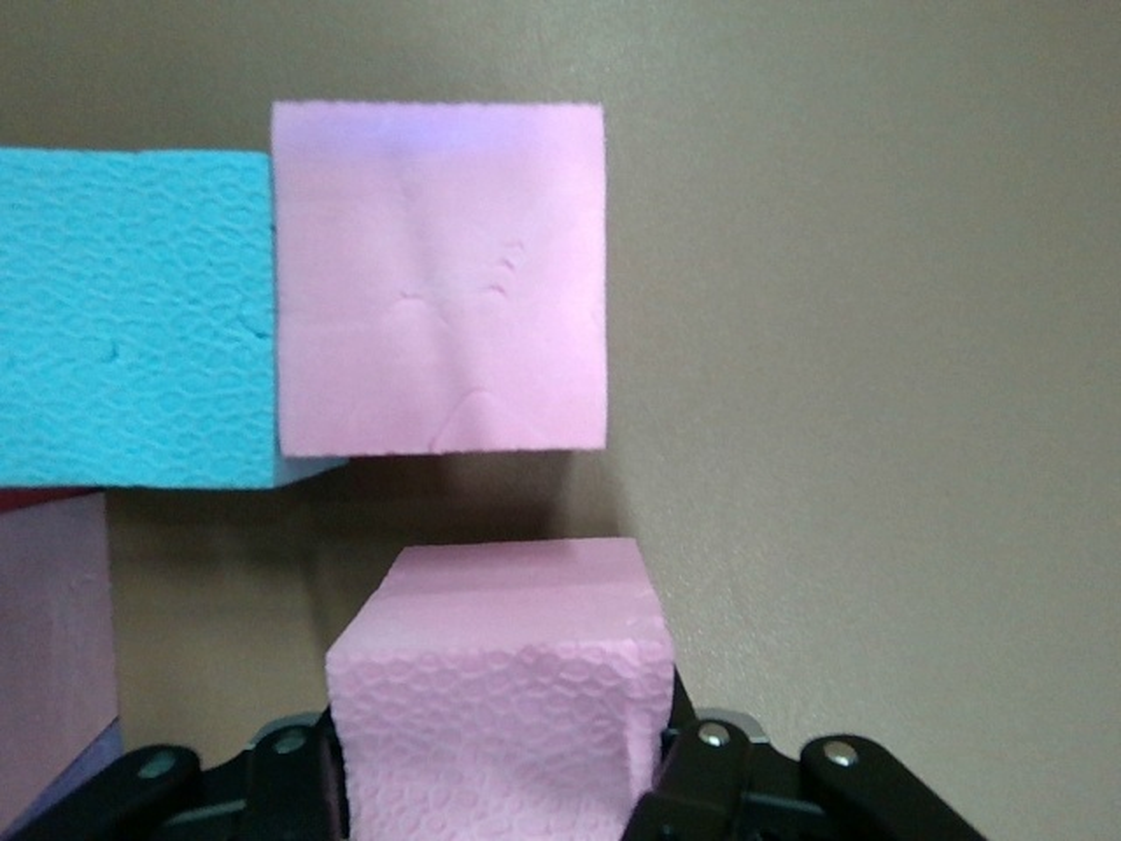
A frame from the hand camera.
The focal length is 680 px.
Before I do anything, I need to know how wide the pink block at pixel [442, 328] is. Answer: approximately 59 mm
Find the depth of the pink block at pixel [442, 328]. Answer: approximately 124 mm
